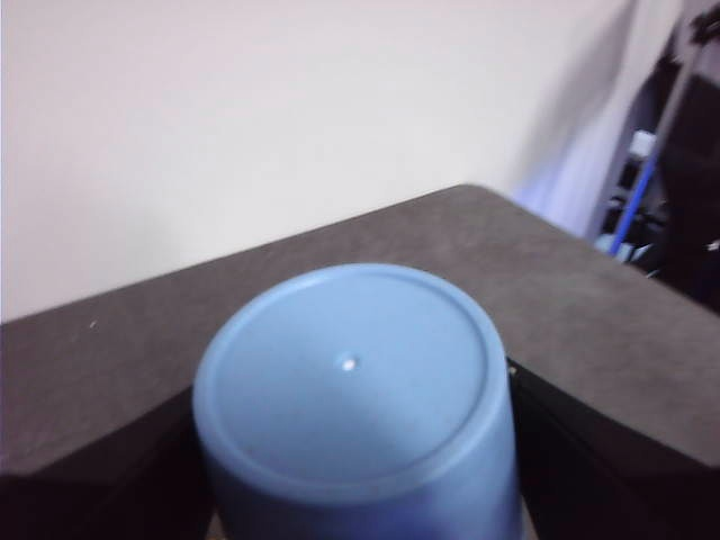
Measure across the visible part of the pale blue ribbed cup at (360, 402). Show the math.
Actual size ≈ 5.5 cm
Endpoints: (194, 402), (510, 402)
Apparent size = 510 - 194 = 316 px
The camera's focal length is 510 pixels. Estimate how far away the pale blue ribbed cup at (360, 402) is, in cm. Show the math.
Depth = focal length × actual size / apparent size = 510 × 5.5 / 316 = 8.9 cm
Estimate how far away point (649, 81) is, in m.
1.30
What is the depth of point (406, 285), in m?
0.10
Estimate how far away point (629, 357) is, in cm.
68.0
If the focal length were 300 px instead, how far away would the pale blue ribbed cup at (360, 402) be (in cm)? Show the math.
Depth = focal length × actual size / apparent size = 300 × 5.5 / 316 = 5.2 cm
